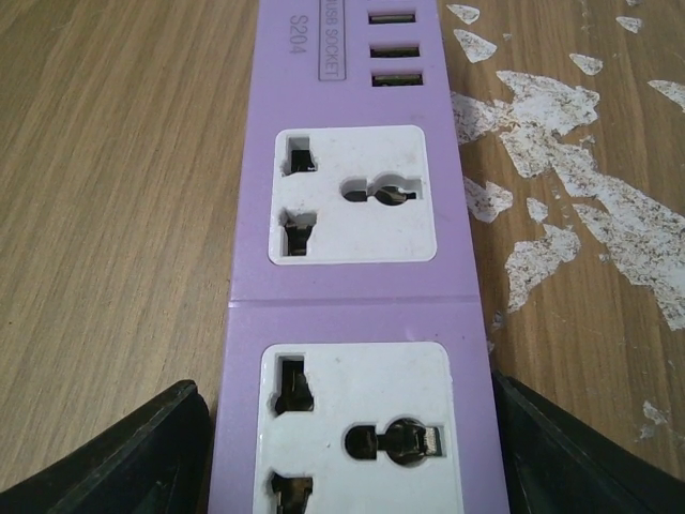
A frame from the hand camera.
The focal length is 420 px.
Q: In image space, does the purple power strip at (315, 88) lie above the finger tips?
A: Yes.
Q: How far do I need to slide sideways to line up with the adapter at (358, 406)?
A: 2 mm right.
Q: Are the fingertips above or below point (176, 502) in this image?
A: Above.
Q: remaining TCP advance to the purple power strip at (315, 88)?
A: 39 mm.
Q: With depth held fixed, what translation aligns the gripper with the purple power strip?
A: 8 mm left, 64 mm up.
